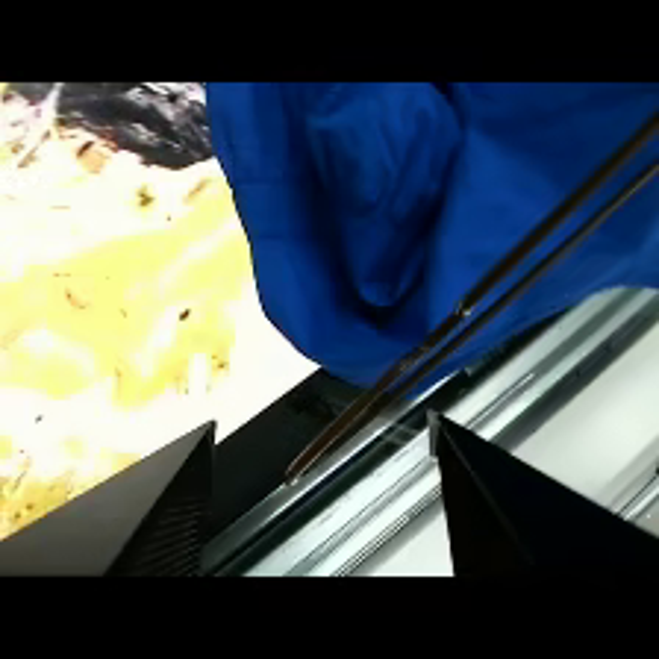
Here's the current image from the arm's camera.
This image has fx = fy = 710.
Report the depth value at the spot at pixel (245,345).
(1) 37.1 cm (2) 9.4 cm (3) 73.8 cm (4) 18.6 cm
1
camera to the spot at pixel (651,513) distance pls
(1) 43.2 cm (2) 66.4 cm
1
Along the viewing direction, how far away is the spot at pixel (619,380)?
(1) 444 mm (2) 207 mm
1
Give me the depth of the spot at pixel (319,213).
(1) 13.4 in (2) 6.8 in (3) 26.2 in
1
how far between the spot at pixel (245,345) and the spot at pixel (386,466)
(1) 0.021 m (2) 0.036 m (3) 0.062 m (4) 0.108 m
4
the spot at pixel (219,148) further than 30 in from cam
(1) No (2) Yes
1
